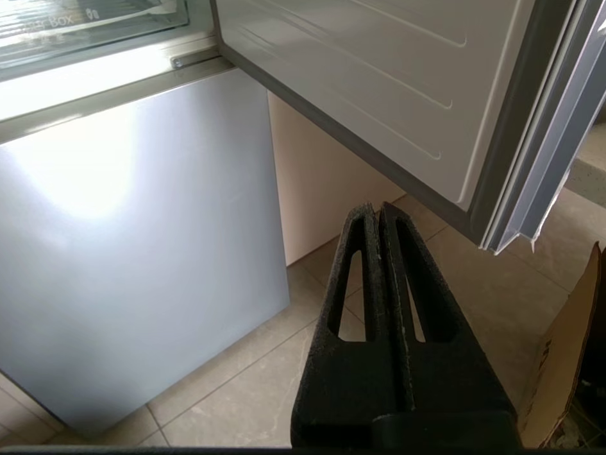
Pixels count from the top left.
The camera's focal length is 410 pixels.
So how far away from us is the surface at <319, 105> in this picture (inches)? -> 21.4in
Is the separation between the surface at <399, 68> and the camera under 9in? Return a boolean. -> false
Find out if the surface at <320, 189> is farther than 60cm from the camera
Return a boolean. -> true
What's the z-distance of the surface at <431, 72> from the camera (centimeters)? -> 35.7cm
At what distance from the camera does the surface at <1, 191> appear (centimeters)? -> 62.2cm
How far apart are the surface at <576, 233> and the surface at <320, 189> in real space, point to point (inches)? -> 39.2in
